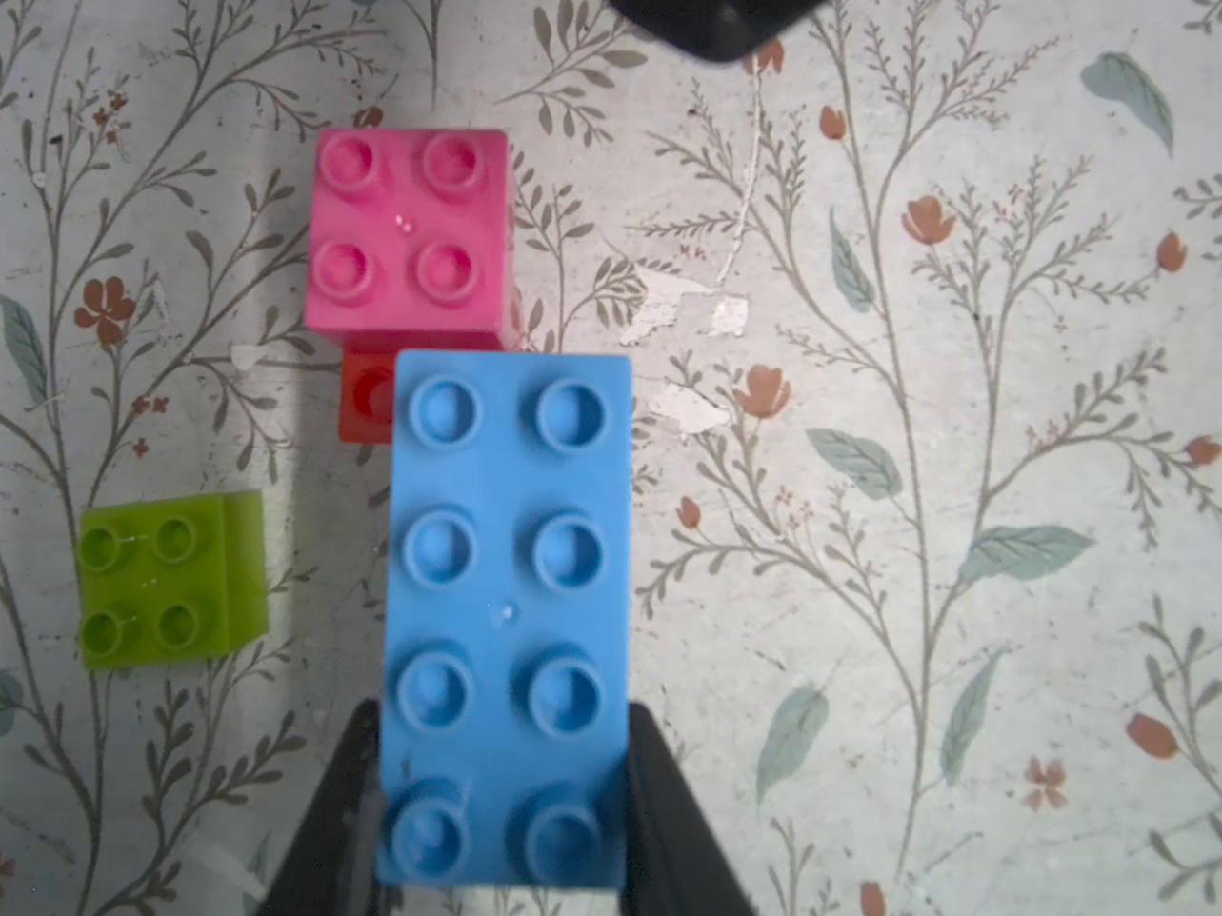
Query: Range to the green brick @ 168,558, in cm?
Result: In this image, the depth of the green brick @ 168,558 is roughly 13.2 cm.
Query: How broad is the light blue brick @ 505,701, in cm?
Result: A grasp on the light blue brick @ 505,701 requires a jaw opening of about 3.0 cm.
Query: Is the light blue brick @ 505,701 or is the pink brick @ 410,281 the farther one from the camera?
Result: Between the light blue brick @ 505,701 and the pink brick @ 410,281, the one lying at greater depth is the pink brick.
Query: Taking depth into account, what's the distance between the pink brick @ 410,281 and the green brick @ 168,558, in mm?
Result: A straight line from the pink brick @ 410,281 to the green brick @ 168,558 would be 80 mm long.
